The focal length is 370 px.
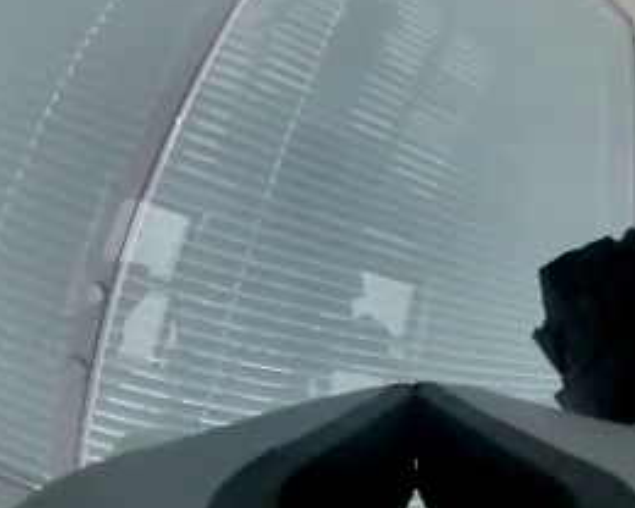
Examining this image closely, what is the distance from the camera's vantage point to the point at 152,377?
499 mm

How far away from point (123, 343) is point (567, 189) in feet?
2.987

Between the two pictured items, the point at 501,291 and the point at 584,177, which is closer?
the point at 501,291

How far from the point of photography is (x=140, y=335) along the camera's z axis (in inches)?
19.63

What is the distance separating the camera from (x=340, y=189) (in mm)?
581

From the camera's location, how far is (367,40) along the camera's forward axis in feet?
1.984

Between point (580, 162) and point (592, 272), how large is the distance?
0.786 meters

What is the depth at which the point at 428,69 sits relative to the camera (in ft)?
2.079

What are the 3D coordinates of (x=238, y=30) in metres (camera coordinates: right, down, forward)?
(-0.143, -0.354, 0.547)

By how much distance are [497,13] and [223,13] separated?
622mm

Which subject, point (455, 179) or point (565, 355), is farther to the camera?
point (455, 179)

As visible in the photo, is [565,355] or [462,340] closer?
[565,355]

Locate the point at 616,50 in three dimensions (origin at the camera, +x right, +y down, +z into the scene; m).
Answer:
(0.943, -0.672, 0.827)

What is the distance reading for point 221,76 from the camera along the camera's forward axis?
0.539 metres

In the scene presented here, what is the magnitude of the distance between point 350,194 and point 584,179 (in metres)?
0.625

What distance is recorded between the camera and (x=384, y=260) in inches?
23.35

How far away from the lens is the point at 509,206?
667 millimetres

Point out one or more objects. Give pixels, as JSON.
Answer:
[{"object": "umbrella", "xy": [626, 333]}]
